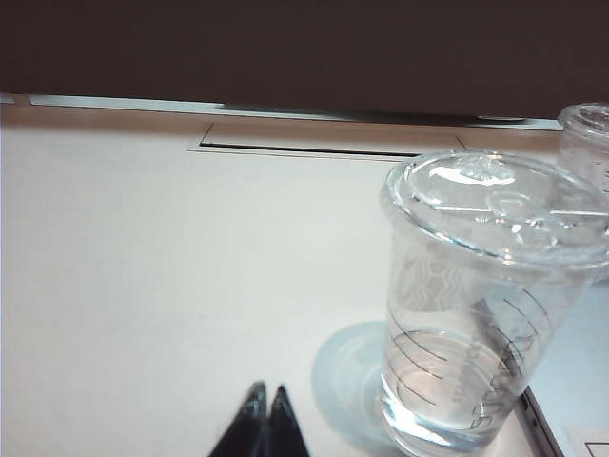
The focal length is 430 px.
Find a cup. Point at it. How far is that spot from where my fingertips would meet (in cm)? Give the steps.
Where the fingertips would meet: pixel (270, 402), depth ≈ 9.5 cm
Cup: pixel (501, 233), depth ≈ 15.2 cm
Forward = object depth − fingertip depth = 15.2 − 9.5 = 5.7 cm
Right of the fingertips ≈ 7.6 cm
Down from the fingertips ≈ -3.6 cm
Total distance = √(forward² + right² + down²) = √(5.7² + 7.6² + (-3.6)²) = 10.2 cm
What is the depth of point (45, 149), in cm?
55.1
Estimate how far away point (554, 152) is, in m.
0.629
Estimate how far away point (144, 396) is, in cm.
25.5
